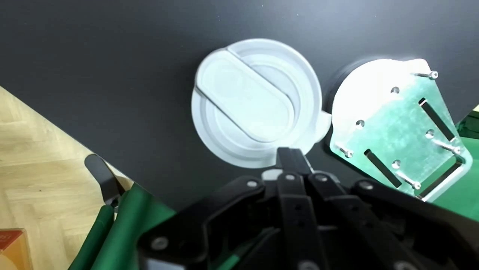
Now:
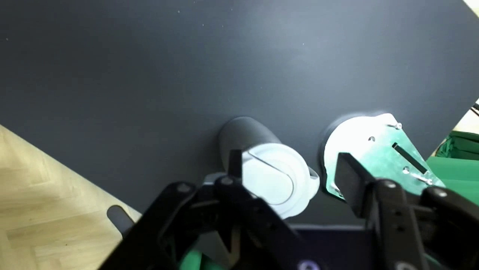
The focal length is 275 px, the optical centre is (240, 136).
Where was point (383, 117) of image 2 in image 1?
[414, 63]
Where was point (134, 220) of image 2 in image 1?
[115, 173]
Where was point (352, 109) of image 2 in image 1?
[376, 49]
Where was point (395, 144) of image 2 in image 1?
[423, 99]
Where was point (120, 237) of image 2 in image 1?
[99, 189]
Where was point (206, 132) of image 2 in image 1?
[185, 59]
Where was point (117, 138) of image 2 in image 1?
[66, 53]
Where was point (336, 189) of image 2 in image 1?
[342, 150]
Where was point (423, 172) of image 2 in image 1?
[449, 139]
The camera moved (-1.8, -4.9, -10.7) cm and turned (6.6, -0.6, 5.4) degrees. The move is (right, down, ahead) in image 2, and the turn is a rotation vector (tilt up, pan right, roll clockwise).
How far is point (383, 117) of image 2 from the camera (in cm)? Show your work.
Same point in image 1: (414, 63)
Lens distortion: small
Without the rotation = (414, 63) rotated by (-6.6, 0.6, -5.4) degrees = (407, 80)
Disparity in y = 80 - 117 = -37 px
Pixels from centre = 80 - 136 = -56 px
Depth = (focal length · move down - pixels from centre · move ahead) / disparity = (275 · (-4.9) - (-56) · (-10.7)) / (-37) = (-1347.5 - 599.2) / (-37) = -1946.7 / (-37) = 52.6 cm
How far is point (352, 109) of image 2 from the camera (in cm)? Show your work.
Same point in image 1: (376, 49)
Lens distortion: small
Without the rotation = (376, 49) rotated by (-6.6, 0.6, -5.4) degrees = (368, 70)
Disparity in y = 70 - 109 = -39 px
Pixels from centre = 70 - 136 = -66 px
Depth = (focal length · move down - pixels from centre · move ahead) / disparity = (275 · (-4.9) - (-66) · (-10.7)) / (-39) = (-1347.5 - 706.2) / (-39) = -2053.7 / (-39) = 52.7 cm
